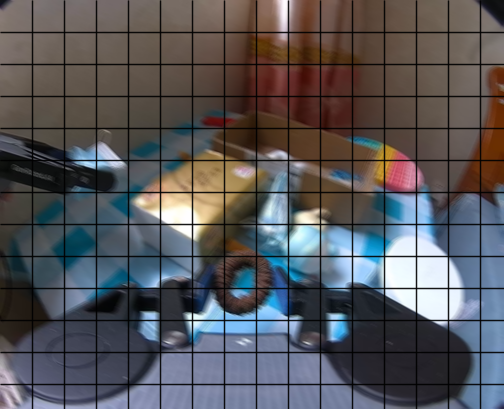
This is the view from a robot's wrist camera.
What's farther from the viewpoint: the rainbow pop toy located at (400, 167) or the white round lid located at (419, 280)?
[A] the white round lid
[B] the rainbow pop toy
[B] the rainbow pop toy

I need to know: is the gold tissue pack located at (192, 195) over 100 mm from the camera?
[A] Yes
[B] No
[A] Yes

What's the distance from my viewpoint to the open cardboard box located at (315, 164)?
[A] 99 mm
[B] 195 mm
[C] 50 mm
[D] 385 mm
[D] 385 mm

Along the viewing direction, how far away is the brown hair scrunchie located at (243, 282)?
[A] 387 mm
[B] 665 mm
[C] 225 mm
[C] 225 mm

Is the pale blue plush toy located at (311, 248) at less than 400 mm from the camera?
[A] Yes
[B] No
[A] Yes

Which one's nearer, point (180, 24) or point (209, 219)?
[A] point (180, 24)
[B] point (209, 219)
[B] point (209, 219)

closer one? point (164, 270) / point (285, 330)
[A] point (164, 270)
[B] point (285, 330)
[B] point (285, 330)

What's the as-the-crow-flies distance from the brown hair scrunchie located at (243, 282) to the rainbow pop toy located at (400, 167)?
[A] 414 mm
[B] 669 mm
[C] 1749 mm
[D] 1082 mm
[A] 414 mm

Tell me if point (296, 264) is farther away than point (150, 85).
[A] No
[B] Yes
[A] No

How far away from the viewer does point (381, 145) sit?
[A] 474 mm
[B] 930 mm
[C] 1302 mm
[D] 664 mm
[A] 474 mm

